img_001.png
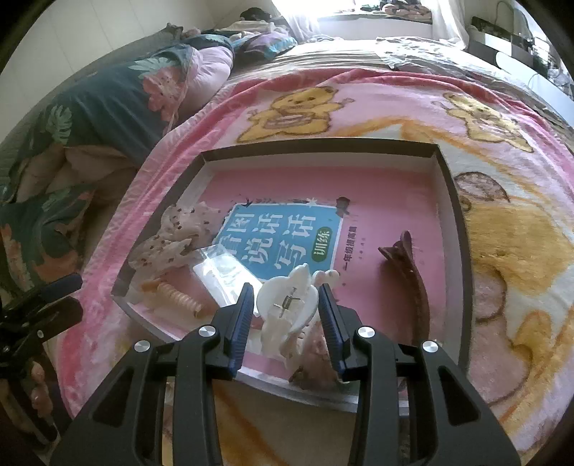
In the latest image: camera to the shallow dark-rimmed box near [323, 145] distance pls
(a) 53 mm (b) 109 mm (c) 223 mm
(c)
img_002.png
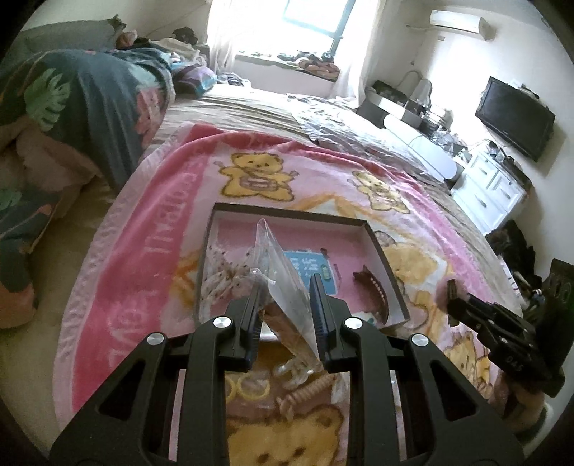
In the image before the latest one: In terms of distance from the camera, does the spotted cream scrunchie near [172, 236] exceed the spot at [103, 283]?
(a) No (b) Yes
(a)
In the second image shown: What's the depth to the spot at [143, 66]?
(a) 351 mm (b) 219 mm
(a)
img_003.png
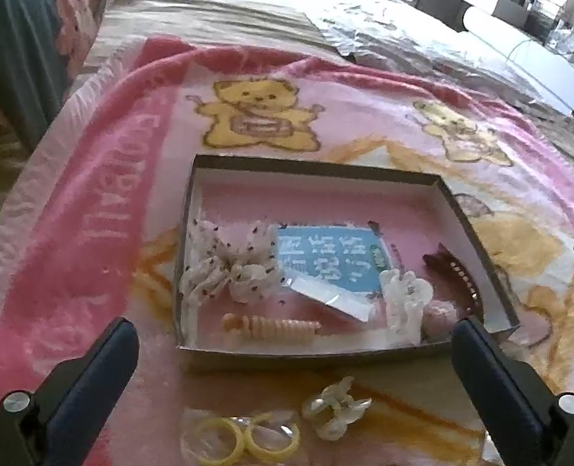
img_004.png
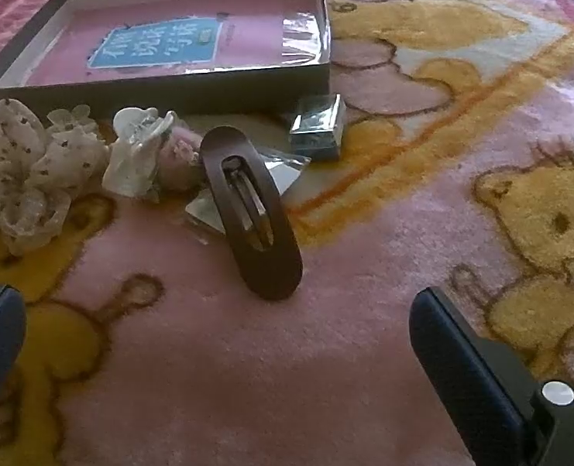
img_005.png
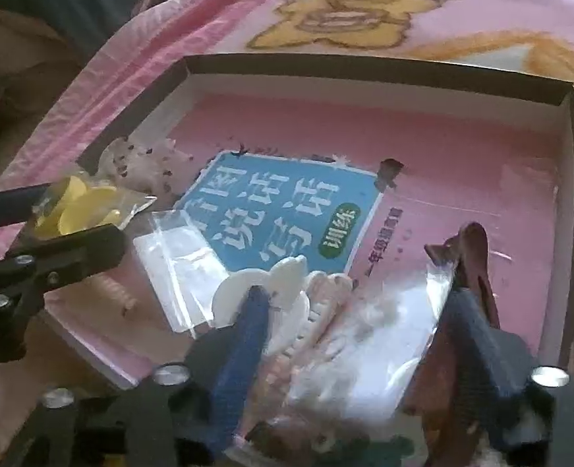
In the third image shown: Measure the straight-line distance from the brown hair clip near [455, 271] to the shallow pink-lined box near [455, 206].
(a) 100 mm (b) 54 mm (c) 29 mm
(a)
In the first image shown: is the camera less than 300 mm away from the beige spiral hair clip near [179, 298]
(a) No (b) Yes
(b)
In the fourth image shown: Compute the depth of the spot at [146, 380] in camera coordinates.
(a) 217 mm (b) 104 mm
(a)
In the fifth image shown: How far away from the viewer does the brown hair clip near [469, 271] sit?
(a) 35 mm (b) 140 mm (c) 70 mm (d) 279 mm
(b)
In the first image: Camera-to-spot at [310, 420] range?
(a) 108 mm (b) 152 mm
(a)
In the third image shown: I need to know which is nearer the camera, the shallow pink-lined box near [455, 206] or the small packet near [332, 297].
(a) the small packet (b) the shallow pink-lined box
(a)
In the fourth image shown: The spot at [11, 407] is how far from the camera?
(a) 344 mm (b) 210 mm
(b)
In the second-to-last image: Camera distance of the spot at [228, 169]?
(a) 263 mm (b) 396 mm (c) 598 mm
(a)
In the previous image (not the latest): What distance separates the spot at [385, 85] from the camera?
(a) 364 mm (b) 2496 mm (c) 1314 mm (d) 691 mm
(a)
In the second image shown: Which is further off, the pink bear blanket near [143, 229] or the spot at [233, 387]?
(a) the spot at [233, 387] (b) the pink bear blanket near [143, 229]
(b)
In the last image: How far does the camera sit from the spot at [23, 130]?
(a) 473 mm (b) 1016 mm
(a)
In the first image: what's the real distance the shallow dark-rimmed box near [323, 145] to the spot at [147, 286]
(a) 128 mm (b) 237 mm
(b)
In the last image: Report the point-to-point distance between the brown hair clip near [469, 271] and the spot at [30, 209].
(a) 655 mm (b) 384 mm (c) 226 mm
(c)
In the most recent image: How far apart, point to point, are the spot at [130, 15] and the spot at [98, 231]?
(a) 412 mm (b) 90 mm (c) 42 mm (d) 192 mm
(a)
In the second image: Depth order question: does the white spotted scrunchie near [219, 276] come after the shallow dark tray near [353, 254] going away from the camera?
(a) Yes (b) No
(b)
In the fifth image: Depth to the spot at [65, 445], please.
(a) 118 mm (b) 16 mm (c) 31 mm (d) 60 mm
(d)
